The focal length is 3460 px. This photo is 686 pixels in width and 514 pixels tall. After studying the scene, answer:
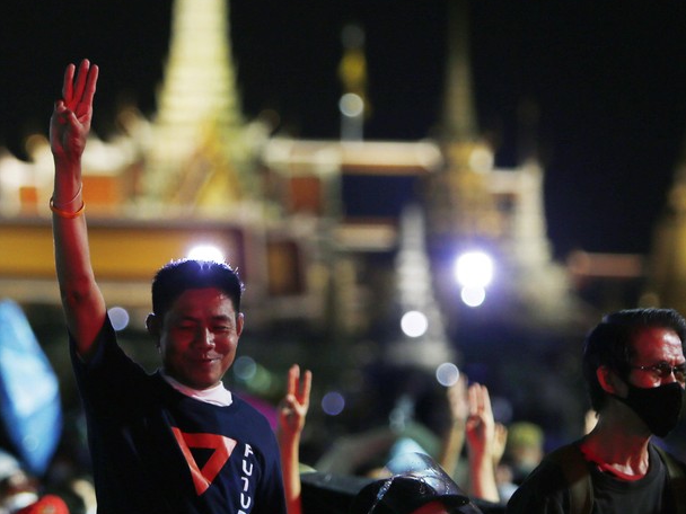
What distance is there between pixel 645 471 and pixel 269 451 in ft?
2.69

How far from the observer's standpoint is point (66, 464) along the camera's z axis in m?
23.1

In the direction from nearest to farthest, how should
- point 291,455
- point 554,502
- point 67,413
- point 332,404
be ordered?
point 554,502, point 291,455, point 67,413, point 332,404

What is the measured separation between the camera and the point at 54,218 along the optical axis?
731 cm

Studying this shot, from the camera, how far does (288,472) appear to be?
9.03 meters

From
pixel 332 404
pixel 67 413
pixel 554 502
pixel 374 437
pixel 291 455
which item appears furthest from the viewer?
pixel 332 404

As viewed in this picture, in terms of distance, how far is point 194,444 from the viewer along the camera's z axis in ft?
23.7

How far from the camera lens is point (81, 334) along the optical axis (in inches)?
285

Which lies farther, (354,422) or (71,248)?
(354,422)

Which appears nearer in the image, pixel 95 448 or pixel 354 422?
pixel 95 448

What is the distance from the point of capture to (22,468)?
19.5 meters

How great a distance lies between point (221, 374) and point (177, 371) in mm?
137

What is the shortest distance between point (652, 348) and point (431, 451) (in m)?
7.67

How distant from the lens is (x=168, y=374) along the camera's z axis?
7.40 meters

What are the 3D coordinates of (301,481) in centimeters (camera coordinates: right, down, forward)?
(-11, 63, 961)

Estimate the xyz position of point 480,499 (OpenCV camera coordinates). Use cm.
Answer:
(36, 65, 919)

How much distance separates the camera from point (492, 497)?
9.86 m

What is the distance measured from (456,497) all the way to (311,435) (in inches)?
894

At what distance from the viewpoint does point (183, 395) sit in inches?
288

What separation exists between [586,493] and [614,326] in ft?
1.66

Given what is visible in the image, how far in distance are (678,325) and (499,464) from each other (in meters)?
8.36

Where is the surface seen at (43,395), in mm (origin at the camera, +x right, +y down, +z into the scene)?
(-1732, 799, 19965)

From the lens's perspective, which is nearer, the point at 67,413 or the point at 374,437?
the point at 374,437
